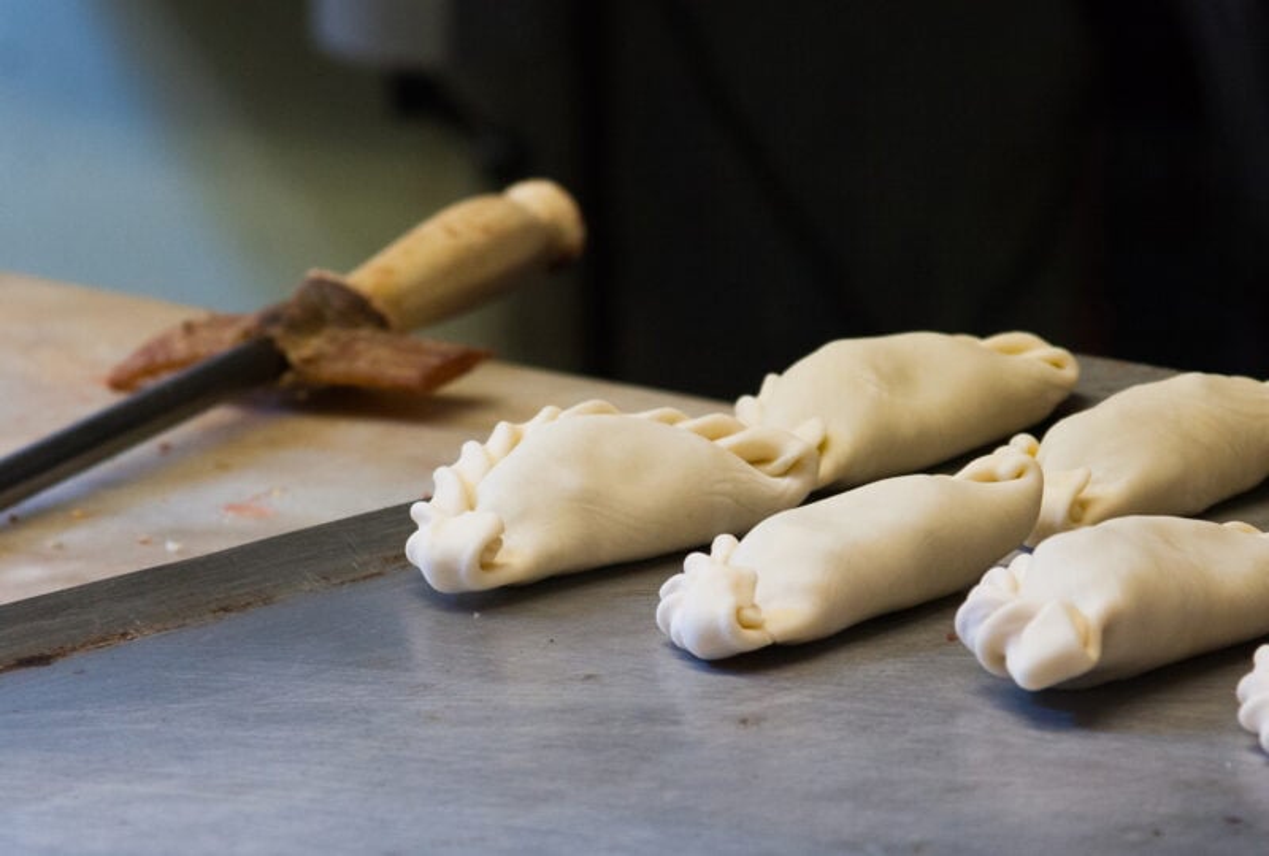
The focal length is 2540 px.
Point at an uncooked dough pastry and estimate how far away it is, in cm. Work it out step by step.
Location: (600, 493)
Endpoints: (410, 538), (812, 452)
Span in the image = sqrt((812 - 410)^2 + (538 - 452)^2) = 411 px
Physical span: about 15.4 cm
Depth = focal length * physical span / span in the image = 2540 * 15.4 / 411 = 95.2 cm
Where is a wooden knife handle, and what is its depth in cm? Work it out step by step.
Location: (470, 252)
Endpoints: (368, 297), (575, 208)
Span in the image = sqrt((575 - 368)^2 + (297 - 208)^2) = 225 px
Physical span: about 12.1 cm
Depth = focal length * physical span / span in the image = 2540 * 12.1 / 225 = 136.6 cm
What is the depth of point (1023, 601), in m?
0.829
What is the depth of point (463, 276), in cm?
136.7
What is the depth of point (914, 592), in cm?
90.6
